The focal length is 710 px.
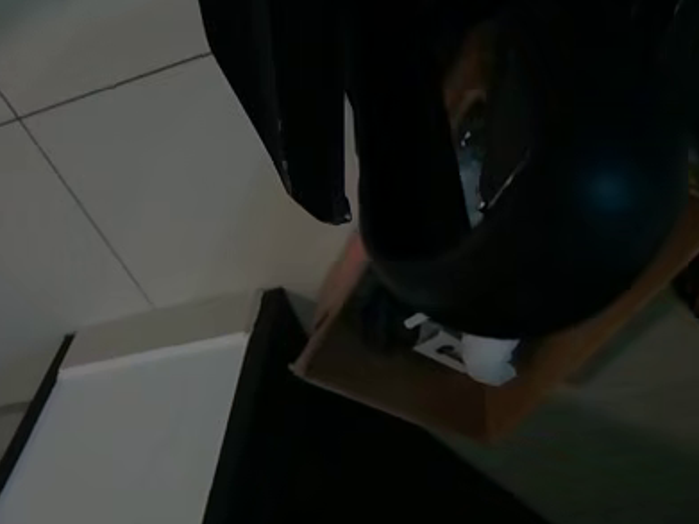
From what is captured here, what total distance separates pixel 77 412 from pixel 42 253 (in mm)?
205

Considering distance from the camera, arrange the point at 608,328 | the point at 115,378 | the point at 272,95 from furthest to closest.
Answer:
the point at 115,378, the point at 608,328, the point at 272,95

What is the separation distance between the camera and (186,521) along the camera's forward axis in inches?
26.31

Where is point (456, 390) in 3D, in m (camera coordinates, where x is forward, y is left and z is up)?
(0.839, -0.130, -0.156)

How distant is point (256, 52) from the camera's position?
0.225ft

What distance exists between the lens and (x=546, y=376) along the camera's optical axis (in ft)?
2.476

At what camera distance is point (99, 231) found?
0.852 metres

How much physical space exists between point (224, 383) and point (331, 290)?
16.5cm

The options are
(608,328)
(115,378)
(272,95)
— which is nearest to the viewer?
(272,95)

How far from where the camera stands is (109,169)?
799mm

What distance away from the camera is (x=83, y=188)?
0.817 meters

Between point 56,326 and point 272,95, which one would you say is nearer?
point 272,95

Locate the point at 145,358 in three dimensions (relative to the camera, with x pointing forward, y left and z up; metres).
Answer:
(0.875, 0.257, -0.123)

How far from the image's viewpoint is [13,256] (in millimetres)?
882

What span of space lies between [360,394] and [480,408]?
0.518ft

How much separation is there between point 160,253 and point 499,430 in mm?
462

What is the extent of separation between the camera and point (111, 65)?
2.370 ft

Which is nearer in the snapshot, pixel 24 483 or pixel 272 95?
pixel 272 95

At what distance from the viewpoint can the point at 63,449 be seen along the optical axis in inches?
31.66

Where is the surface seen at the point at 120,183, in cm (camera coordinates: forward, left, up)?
(80.9, 26.4, 9.0)

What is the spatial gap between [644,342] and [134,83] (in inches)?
26.60

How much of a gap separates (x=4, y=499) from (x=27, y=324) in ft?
0.850
